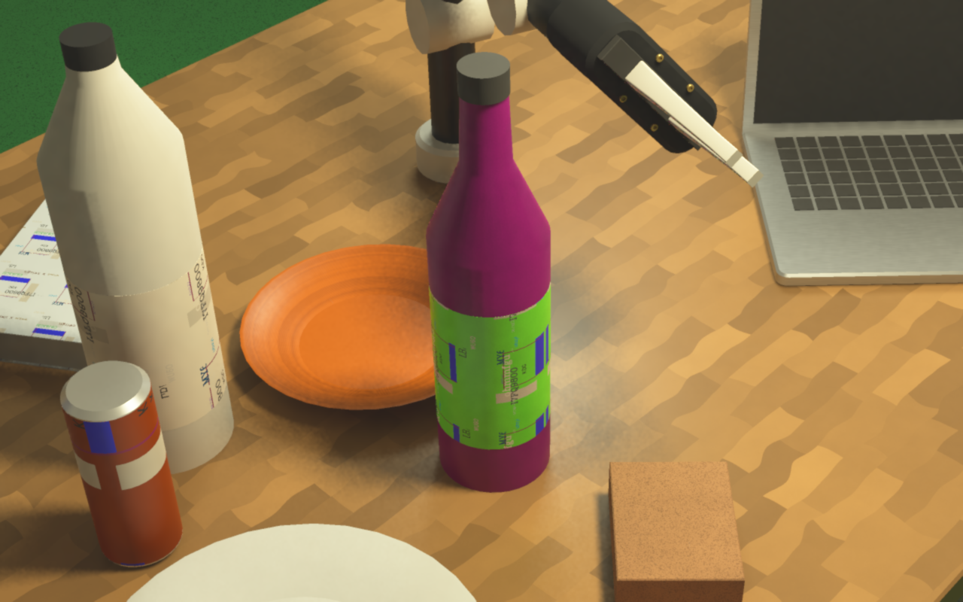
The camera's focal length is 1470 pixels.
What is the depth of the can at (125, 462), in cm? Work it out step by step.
True size ≈ 5.1 cm
Endpoints: (80, 474), (165, 453)
Apparent size = √((165 − 80)² + (474 − 453)²) = 88 px
Distance = focal length × true size ÷ apparent size = 1470 × 5.1 ÷ 88 = 85.2 cm
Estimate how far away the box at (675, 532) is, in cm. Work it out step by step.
True size ≈ 7.7 cm
Endpoints: (611, 532), (736, 532)
Apparent size = 736 − 611 = 125 px
Distance = focal length × true size ÷ apparent size = 1470 × 7.7 ÷ 125 = 90.6 cm
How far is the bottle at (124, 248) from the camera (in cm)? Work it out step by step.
True size ≈ 8.5 cm
Endpoints: (62, 264), (199, 230)
Apparent size = √((199 − 62)² + (264 − 230)²) = 141 px
Distance = focal length × true size ÷ apparent size = 1470 × 8.5 ÷ 141 = 88.6 cm
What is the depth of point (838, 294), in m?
1.137
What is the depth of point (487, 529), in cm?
95.5
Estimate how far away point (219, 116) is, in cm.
137.1
